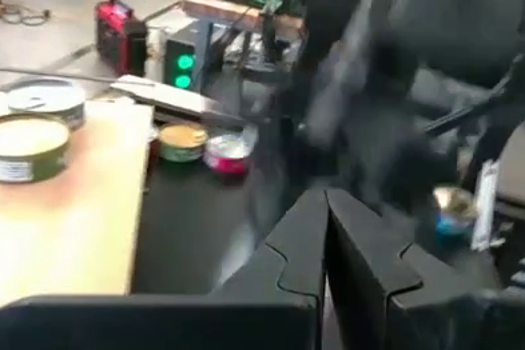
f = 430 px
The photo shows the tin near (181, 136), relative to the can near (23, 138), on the right.
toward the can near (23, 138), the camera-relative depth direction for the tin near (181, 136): closer
